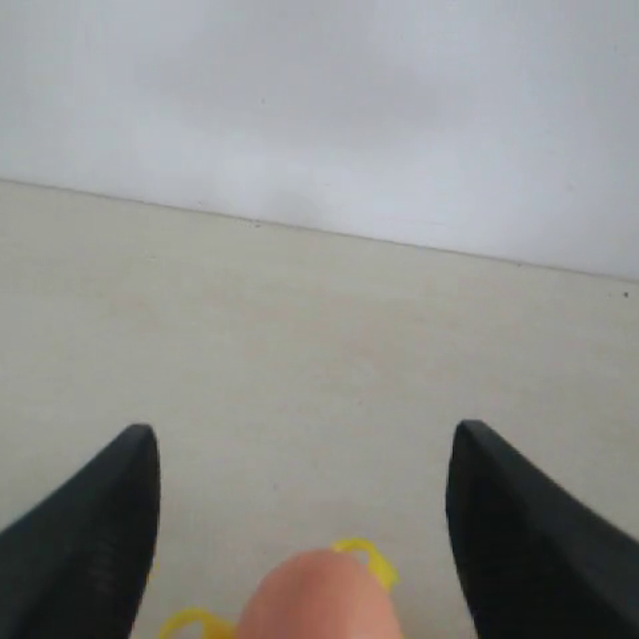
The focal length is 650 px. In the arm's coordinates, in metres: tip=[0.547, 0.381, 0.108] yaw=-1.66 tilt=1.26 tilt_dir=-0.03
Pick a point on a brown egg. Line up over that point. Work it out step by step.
Brown egg: at (318, 595)
Where the gripper would land: (333, 593)
Gap right in the picture ≈ -0.003 m
Gap up in the picture ≈ 0.000 m
Picture right, in the arm's axes = (cos(yaw), sin(yaw)) = (cos(-1.66), sin(-1.66)) = (-0.089, -0.996)
Picture up, in the arm's axes = (-sin(yaw), cos(yaw)) = (0.996, -0.089)
Move = gap right · picture right + gap up · picture up = -0.003 · (-0.089, -0.996) + 0.000 · (0.996, -0.089) = (0.000, 0.003) m
Target = tip + move = (0.547, 0.381) + (0.000, 0.003) = (0.547, 0.384) m
Distance to move = √(0.000² + 0.003²) = 0.003 m
Lined up to begin with (within 0.02 m)? 0.003 < 0.02, so yes
